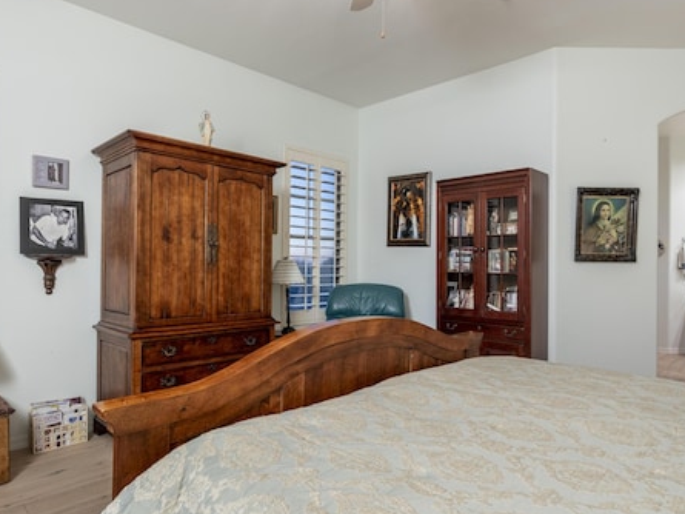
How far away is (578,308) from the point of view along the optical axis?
357 cm

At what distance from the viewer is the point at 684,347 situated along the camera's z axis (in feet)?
20.1

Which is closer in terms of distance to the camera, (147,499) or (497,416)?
(147,499)

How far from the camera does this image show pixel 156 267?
9.38 feet

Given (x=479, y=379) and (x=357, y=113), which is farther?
(x=357, y=113)

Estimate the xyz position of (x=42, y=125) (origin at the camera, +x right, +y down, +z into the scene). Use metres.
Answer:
(-1.96, -0.86, 3.02)

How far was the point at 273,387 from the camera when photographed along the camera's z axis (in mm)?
1537

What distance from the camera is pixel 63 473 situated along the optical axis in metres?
2.63

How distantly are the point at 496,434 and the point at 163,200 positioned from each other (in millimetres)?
2422

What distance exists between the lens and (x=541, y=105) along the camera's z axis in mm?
3655

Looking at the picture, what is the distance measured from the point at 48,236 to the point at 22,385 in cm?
96

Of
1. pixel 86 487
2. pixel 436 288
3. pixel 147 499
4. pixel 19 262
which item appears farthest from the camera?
pixel 436 288

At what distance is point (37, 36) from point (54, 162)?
0.81 metres

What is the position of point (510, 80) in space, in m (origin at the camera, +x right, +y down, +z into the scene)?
(1.47, -1.54, 3.86)

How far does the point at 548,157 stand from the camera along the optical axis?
3.61m

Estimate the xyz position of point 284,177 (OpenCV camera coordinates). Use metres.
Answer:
(-0.55, -0.76, 4.34)

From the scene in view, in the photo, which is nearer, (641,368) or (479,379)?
(479,379)

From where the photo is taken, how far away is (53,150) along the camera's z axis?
10.0 feet

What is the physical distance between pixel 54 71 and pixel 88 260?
1.28 meters

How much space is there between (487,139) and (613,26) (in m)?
1.22

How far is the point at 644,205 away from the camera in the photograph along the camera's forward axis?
3.54m

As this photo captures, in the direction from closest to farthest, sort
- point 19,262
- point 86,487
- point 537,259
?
1. point 86,487
2. point 19,262
3. point 537,259

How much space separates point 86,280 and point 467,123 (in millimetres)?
3416
